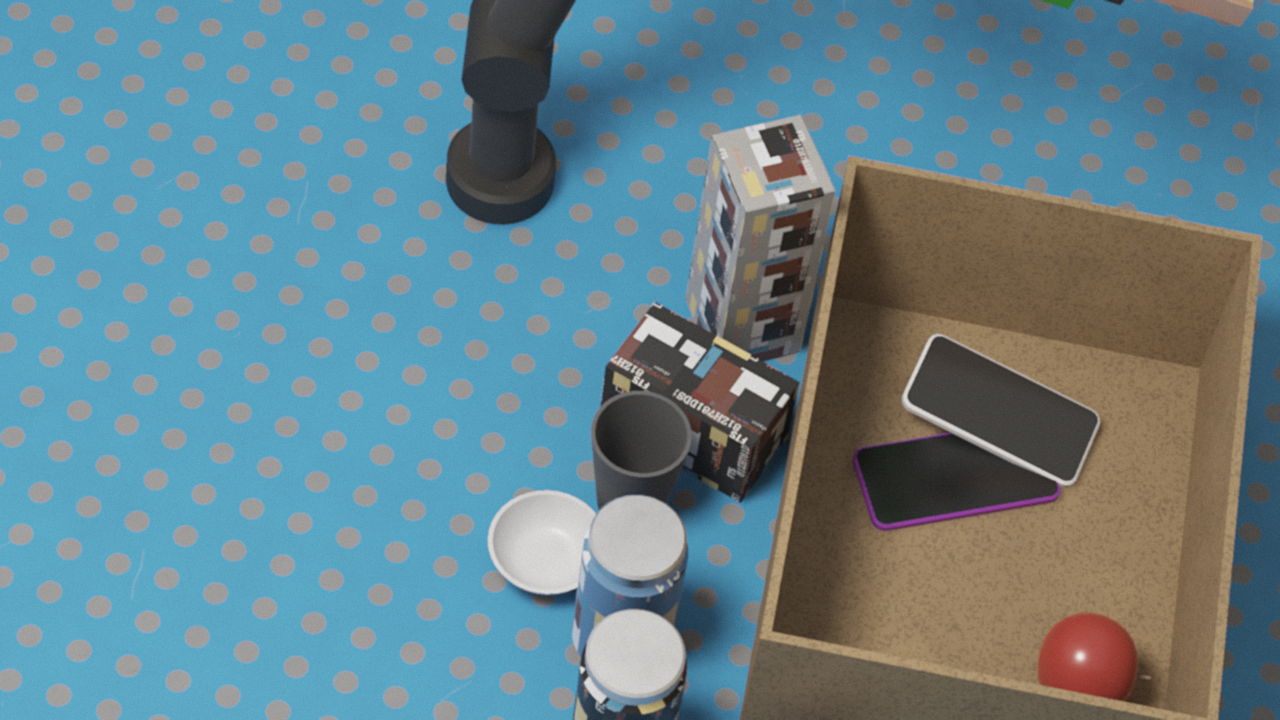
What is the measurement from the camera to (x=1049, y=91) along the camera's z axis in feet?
8.422

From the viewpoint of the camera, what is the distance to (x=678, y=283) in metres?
2.437

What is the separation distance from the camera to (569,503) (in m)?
2.298

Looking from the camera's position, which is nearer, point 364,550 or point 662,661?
point 662,661

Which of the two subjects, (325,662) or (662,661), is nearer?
(662,661)

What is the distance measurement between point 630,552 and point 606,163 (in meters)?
0.451

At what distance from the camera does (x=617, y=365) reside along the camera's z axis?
230.0 centimetres

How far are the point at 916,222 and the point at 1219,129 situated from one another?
0.349m

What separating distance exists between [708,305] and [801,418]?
216mm

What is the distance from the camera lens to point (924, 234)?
7.719 feet

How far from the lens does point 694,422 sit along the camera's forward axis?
2288mm

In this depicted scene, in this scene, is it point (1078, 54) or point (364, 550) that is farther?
point (1078, 54)

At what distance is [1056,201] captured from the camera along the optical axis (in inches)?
90.35

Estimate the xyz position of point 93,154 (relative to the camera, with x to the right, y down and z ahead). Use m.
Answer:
(-0.418, -0.157, 2.460)

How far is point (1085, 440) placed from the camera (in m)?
2.372

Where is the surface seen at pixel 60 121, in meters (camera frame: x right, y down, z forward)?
(-0.446, -0.184, 2.474)

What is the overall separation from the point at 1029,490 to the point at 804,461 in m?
0.165
